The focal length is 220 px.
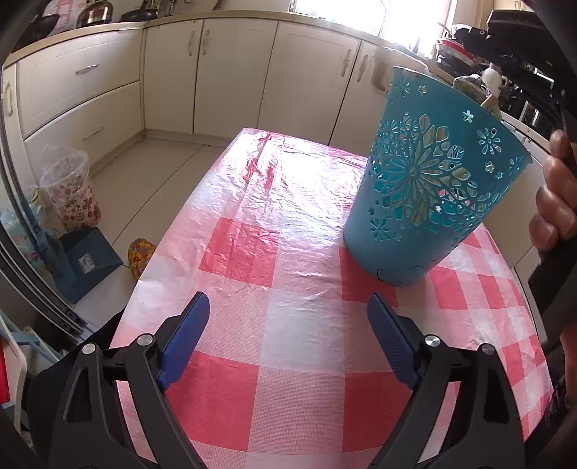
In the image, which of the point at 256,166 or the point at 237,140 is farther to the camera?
the point at 237,140

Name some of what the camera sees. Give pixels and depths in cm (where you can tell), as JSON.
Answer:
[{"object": "red-and-white checked tablecloth", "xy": [274, 296], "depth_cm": 14.9}, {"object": "patterned bin", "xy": [72, 195]}, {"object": "blue dustpan", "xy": [87, 260]}, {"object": "teal cut-out basket", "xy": [429, 188], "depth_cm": 11.2}]

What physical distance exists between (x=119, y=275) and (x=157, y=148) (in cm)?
82.8

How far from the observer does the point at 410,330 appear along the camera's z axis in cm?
7.6

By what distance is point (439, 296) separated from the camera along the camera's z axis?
0.180 meters

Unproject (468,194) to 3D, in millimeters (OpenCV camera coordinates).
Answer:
(109, -24, 98)

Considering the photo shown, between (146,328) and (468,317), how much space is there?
0.943 feet

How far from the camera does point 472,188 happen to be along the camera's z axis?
0.309ft

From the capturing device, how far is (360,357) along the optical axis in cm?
12.8

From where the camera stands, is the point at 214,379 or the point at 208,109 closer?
the point at 214,379

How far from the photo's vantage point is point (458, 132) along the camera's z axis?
0.082 m

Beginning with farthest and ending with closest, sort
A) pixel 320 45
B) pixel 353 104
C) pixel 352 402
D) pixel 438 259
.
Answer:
pixel 353 104 > pixel 320 45 > pixel 438 259 > pixel 352 402

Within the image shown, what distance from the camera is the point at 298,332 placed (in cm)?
13.4

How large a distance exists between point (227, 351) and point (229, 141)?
1171 mm

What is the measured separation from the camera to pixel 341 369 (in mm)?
120

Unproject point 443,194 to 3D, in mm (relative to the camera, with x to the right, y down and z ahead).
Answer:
(94, -24, 108)

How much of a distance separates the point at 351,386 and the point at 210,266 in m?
0.128

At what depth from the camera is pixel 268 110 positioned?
94.5 centimetres
